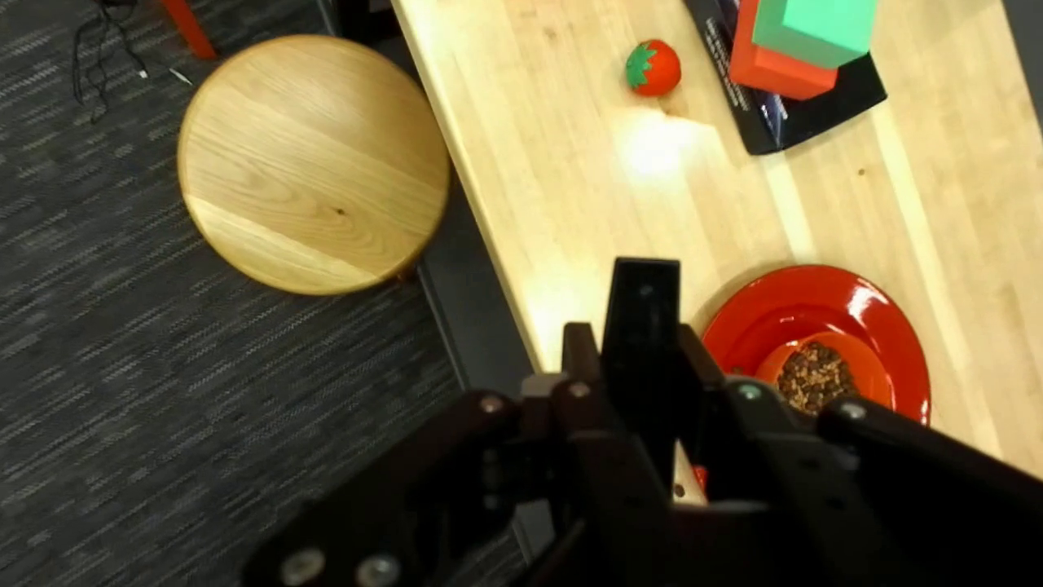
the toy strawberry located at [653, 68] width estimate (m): 0.05
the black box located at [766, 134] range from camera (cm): 52
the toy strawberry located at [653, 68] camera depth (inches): 19
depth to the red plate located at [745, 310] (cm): 53
